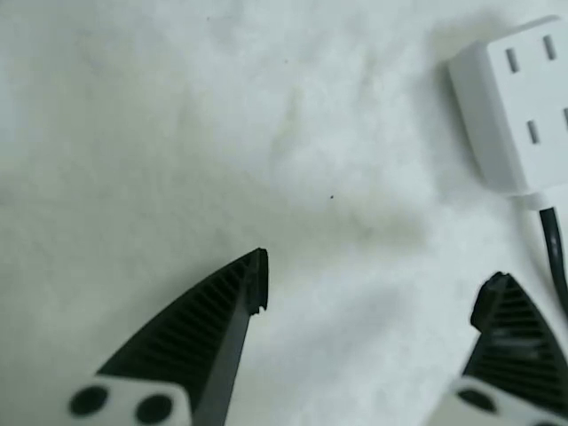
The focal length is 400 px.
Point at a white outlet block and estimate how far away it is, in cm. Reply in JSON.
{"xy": [524, 116], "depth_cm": 12.4}
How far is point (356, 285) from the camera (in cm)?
14.3
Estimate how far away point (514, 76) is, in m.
0.123
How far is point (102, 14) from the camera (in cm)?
13.2
